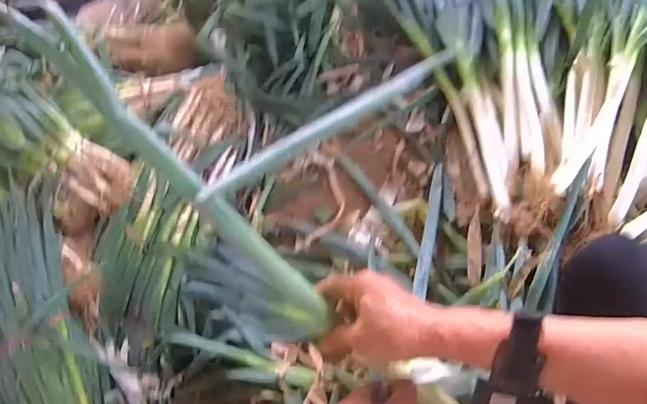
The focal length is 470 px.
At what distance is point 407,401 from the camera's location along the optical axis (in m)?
0.373

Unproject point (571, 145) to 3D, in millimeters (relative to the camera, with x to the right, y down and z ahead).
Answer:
(438, -120, 751)

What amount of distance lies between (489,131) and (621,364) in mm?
707

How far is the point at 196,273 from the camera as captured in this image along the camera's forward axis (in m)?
1.189

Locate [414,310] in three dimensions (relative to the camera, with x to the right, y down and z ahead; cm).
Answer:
(7.1, 8.5, 35.5)

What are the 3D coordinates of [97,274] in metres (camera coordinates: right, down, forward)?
(-0.625, 0.170, 1.159)

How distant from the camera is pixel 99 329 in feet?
3.704

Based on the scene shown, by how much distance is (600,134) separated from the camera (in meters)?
0.709

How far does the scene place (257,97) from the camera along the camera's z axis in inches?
53.44

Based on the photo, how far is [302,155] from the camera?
122.5 centimetres

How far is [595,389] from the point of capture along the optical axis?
26.5cm

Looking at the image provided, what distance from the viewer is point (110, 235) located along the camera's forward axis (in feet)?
3.885

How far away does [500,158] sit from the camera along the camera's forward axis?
84.8 centimetres
